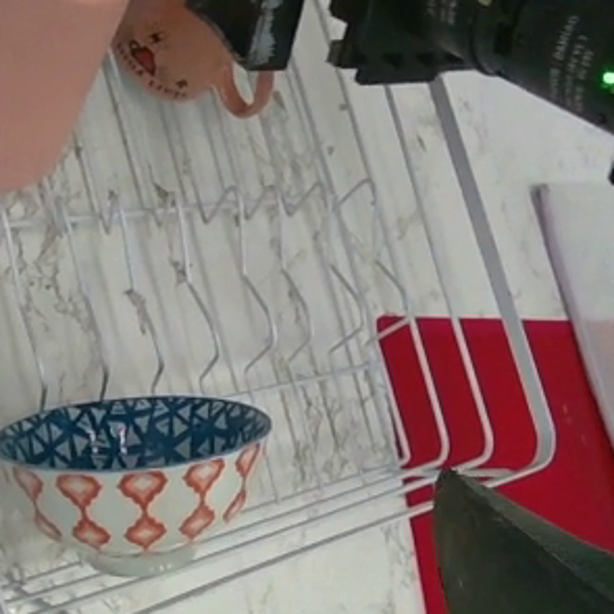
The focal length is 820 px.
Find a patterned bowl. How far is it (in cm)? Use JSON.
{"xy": [136, 477], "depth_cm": 29.1}
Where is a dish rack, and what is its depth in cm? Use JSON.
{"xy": [209, 252], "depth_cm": 48.4}
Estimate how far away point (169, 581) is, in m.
0.429
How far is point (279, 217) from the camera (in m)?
0.515
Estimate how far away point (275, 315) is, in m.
0.501
